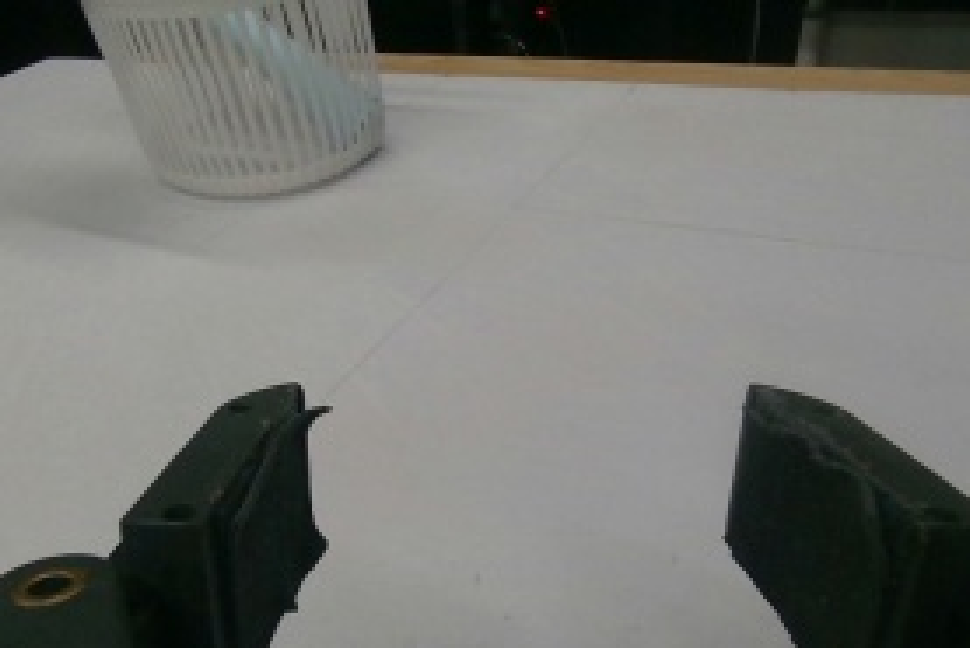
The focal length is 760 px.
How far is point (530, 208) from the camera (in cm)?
31.3
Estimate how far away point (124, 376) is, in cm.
25.9
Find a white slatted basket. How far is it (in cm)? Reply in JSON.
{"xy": [246, 75], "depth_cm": 31.2}
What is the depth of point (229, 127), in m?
0.328
